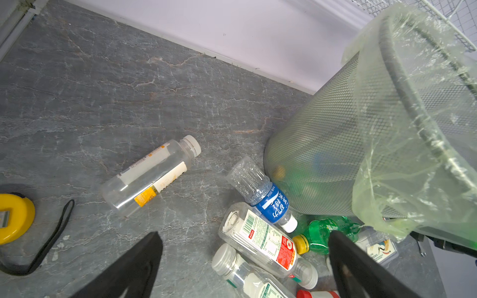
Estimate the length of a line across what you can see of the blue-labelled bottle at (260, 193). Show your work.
Physical size ≈ 16.6 cm
Opposite edges: (234, 165), (294, 229)
Apparent size = √((294 − 234)² + (229 − 165)²) = 88 px
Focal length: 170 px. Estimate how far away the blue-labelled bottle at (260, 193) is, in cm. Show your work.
Depth = focal length × physical size / apparent size = 170 × 16.6 / 88 = 32.1 cm
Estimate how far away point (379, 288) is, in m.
0.06
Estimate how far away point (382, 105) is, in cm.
16.1
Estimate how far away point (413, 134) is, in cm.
14.2
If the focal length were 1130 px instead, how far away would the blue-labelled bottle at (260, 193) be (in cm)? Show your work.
Depth = focal length × physical size / apparent size = 1130 × 16.6 / 88 = 213.2 cm
